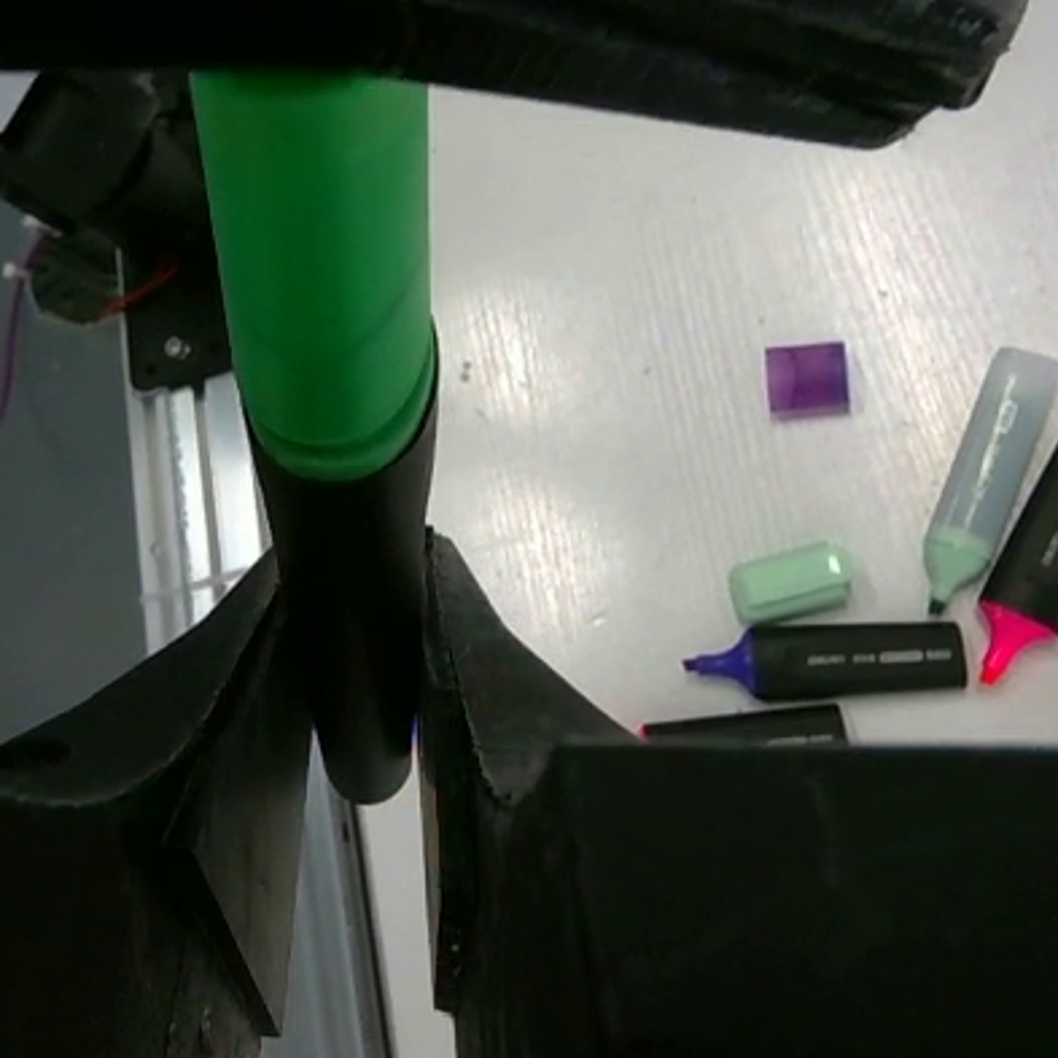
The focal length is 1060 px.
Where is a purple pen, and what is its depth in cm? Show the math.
Location: (841, 658)
Endpoints: (687, 666), (965, 657)
Apparent size = sqrt((965 - 687)^2 + (666 - 657)^2) = 278 px
Physical size: about 9.8 cm
Distance = focal length * physical size / apparent size = 1060 * 9.8 / 278 = 37.4 cm
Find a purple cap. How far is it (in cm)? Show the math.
Location: (803, 378)
Endpoints: (769, 384), (849, 378)
Apparent size = sqrt((849 - 769)^2 + (384 - 378)^2) = 80 px
Physical size: about 3.0 cm
Distance = focal length * physical size / apparent size = 1060 * 3.0 / 80 = 39.8 cm
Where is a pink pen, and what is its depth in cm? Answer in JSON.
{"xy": [1056, 542], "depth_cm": 36.8}
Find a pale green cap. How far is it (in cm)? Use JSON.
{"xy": [792, 582], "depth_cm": 40.1}
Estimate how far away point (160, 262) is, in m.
0.563
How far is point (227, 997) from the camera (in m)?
0.076
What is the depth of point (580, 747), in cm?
3.5
